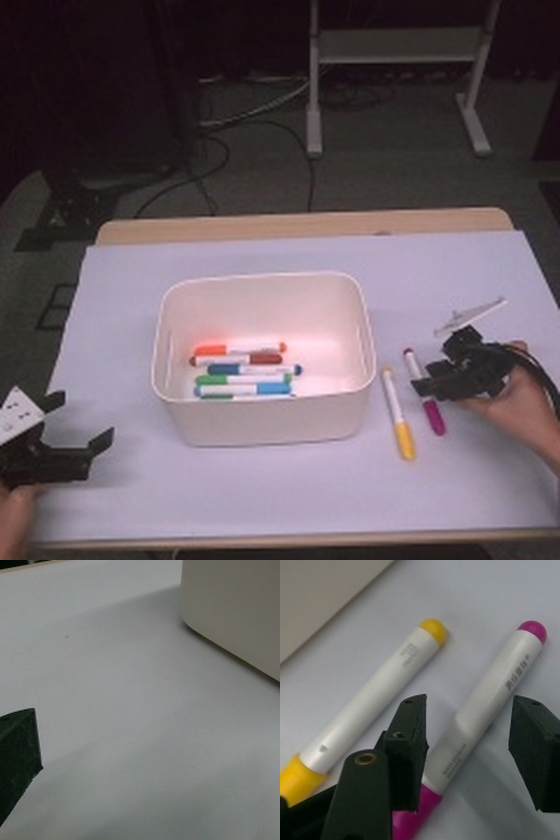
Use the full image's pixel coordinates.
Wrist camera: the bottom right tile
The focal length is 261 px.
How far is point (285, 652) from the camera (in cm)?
13.4
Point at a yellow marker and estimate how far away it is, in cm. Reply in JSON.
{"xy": [382, 691], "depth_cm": 12.1}
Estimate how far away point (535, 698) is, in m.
0.125
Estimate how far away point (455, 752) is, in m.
0.114
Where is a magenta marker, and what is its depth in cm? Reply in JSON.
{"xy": [508, 665], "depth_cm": 12.2}
